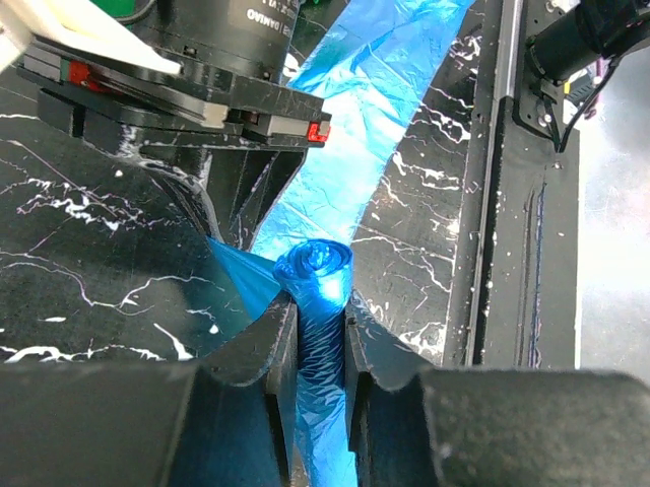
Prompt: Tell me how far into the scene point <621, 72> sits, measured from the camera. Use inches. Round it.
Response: 22 inches

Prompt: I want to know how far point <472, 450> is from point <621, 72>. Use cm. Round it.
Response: 72 centimetres

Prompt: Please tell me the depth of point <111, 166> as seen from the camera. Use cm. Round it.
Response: 27 centimetres

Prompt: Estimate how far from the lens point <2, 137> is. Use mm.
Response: 249 millimetres

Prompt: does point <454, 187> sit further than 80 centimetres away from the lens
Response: no

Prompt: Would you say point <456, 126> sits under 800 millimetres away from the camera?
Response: yes

